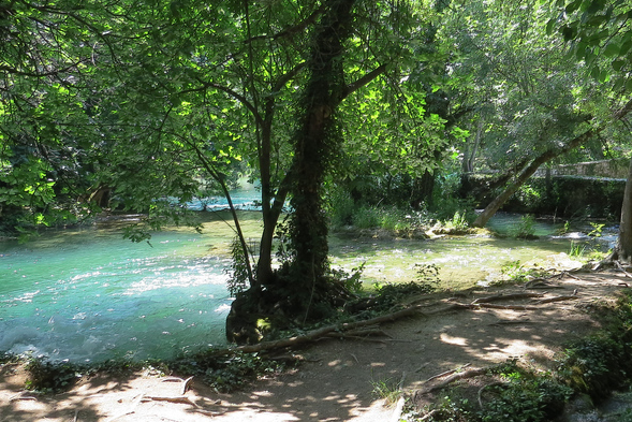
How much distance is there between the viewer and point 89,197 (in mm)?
9695

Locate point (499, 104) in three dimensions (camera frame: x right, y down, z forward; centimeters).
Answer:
(621, -359, 1605)

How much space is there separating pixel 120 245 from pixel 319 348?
1504 centimetres

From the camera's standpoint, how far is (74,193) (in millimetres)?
8629

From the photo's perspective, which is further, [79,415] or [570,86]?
[570,86]

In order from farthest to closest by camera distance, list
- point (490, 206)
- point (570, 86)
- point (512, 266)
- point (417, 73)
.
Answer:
1. point (490, 206)
2. point (570, 86)
3. point (512, 266)
4. point (417, 73)

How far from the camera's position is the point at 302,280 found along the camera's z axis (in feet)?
27.9

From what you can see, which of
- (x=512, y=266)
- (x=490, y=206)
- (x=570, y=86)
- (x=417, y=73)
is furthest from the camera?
(x=490, y=206)

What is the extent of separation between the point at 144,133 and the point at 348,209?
48.2 ft

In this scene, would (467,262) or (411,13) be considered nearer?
(411,13)

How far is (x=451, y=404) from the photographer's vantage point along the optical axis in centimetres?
432

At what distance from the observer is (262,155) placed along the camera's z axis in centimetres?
854

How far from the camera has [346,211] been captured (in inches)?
860

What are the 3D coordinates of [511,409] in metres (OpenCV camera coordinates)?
(1.79, 1.82, 4.25)

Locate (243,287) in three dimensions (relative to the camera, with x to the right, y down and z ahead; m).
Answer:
(-1.40, 1.48, 9.45)

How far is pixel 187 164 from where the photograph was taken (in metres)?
8.54

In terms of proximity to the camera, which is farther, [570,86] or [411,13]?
[570,86]

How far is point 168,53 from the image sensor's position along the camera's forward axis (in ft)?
24.8

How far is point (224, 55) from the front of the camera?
757cm

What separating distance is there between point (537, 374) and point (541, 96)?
11353 millimetres

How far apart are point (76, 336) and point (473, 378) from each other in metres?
8.08

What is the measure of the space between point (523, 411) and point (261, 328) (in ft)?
15.3

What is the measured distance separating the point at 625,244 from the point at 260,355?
829cm
